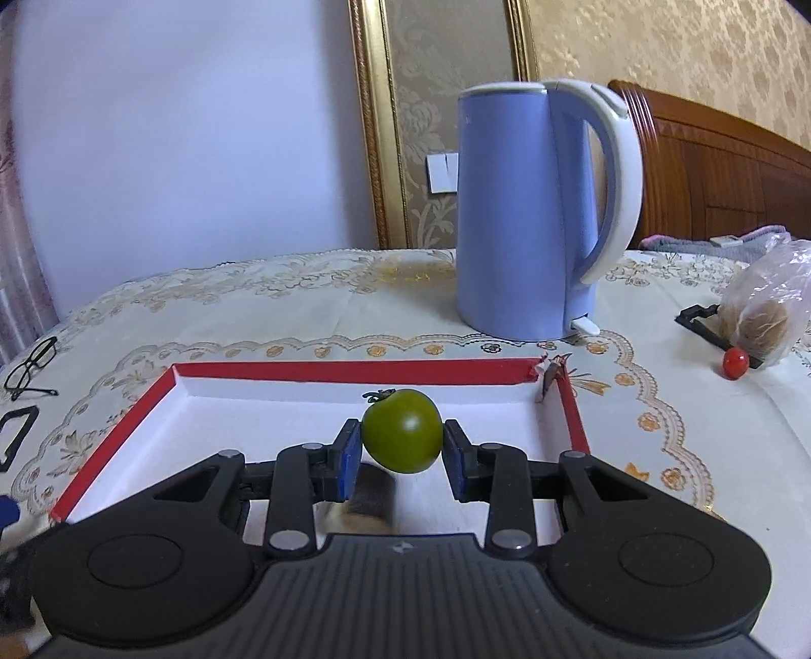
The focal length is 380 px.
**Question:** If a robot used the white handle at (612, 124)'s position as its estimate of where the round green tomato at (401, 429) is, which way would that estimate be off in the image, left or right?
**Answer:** Right.

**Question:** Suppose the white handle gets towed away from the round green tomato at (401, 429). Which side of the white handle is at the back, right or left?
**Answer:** Left.

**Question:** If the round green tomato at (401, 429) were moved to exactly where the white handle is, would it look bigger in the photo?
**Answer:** No.

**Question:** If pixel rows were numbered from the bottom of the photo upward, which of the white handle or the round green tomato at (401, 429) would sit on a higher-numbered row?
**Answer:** The white handle.

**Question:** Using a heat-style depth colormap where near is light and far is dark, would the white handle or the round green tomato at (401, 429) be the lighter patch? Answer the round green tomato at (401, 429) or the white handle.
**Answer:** The round green tomato.

